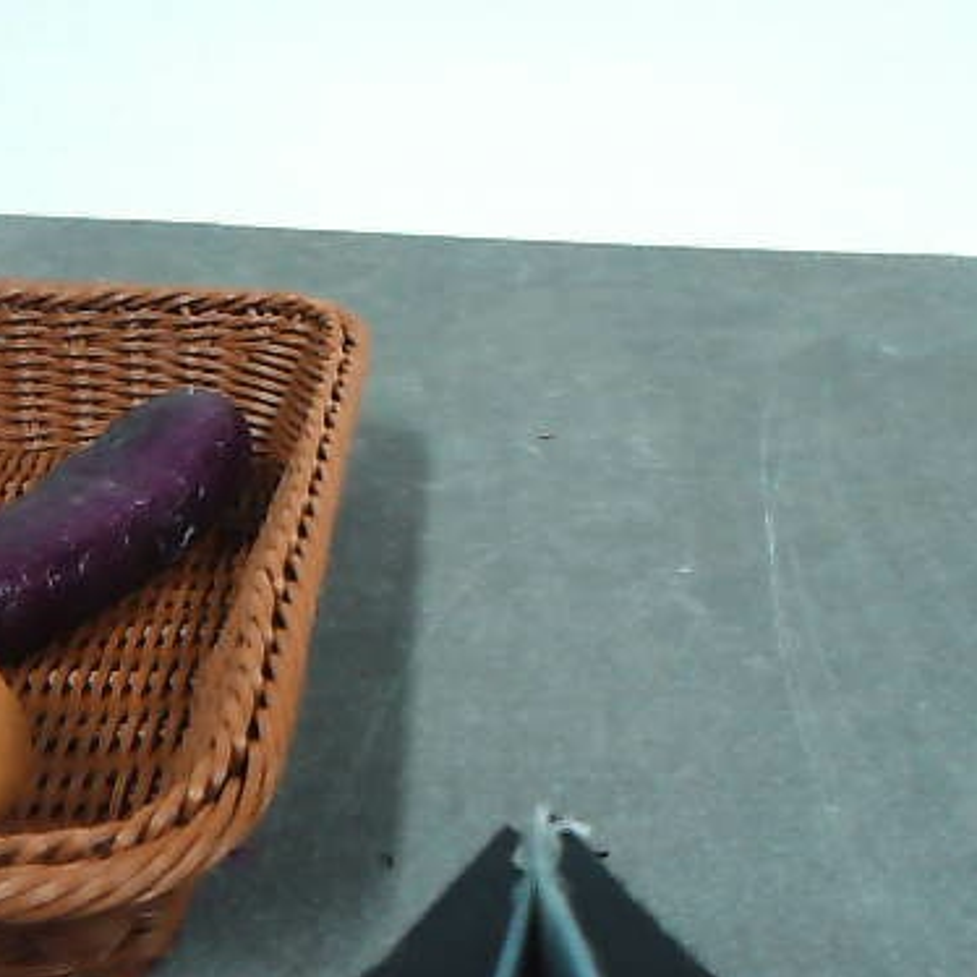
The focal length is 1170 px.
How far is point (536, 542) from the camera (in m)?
0.420
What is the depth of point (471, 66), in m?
0.646
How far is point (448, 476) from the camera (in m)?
0.456
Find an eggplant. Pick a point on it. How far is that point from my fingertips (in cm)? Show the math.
Where the fingertips would meet: at (547, 850), depth ≈ 13.4 cm
Eggplant: at (124, 502), depth ≈ 33.2 cm
Forward = object depth - fingertip depth = 33.2 - 13.4 = 19.8 cm
Right of the fingertips ≈ -11.9 cm
Down from the fingertips ≈ -6.0 cm
Total distance = √(forward² + right² + down²) = √(19.8² + (-11.9)² + (-6.0)²) = 23.9 cm
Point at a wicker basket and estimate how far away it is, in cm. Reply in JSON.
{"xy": [165, 706], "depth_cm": 31.8}
